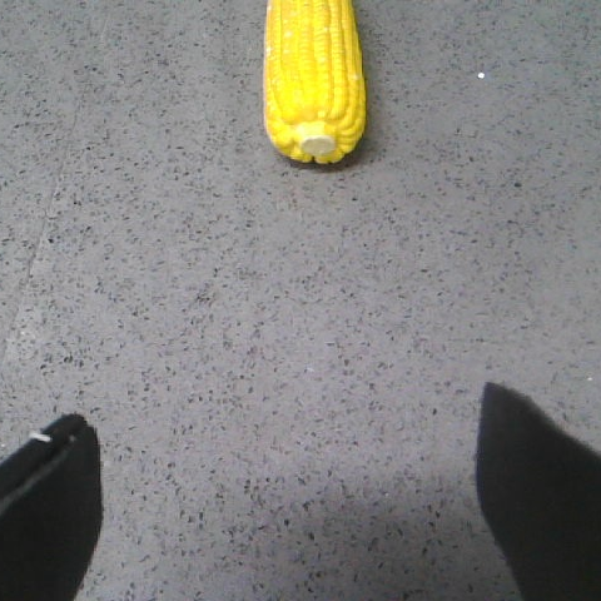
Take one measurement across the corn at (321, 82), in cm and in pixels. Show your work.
Physical size ≈ 5.1 cm
Edge pixels: (263, 82), (366, 82)
Apparent size = 366 - 263 = 103 px
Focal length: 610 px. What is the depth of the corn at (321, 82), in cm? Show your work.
Depth = focal length × physical size / apparent size = 610 × 5.1 / 103 = 30.2 cm
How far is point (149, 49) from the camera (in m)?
0.374
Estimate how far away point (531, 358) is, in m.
0.266
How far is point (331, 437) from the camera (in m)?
0.250
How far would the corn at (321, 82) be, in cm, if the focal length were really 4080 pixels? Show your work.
Depth = focal length × physical size / apparent size = 4080 × 5.1 / 103 = 202.0 cm
